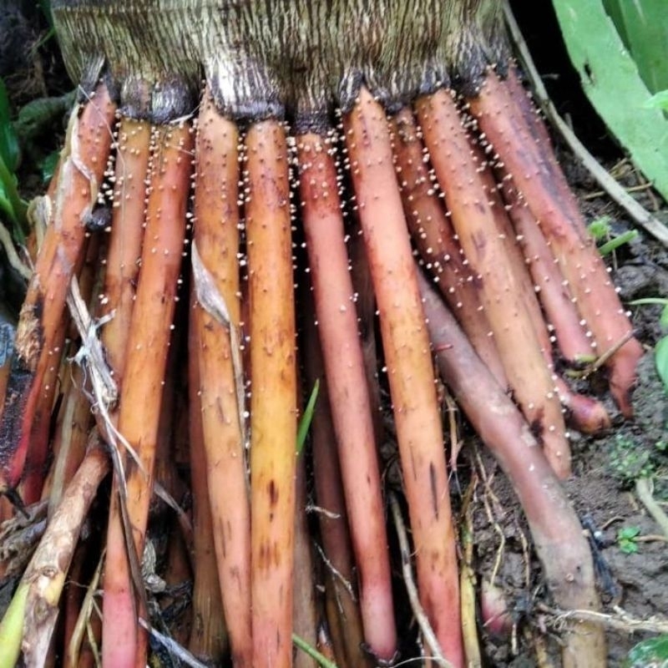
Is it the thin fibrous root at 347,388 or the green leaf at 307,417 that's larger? the thin fibrous root
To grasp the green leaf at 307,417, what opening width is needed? approximately 0.5 cm
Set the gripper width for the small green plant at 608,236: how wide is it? approximately 1.7 cm
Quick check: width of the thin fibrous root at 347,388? approximately 1.4 cm
